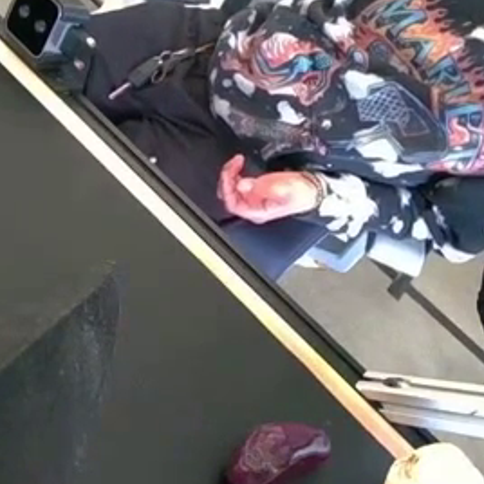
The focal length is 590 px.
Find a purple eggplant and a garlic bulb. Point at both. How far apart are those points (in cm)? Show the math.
Purple eggplant: at (284, 450), depth ~ 25.2 cm
Garlic bulb: at (432, 477), depth ~ 25.9 cm
Difference across the image ~ 6.8 cm
Depth difference = 25.9 - 25.2 = 0.7 cm
Distance = sqrt(difference across the image**2 + depth difference**2) = sqrt(6.8**2 + 0.7**2) = 6.8 cm
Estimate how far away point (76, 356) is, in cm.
8.6
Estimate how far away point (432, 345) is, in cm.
195.4
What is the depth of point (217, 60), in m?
0.627
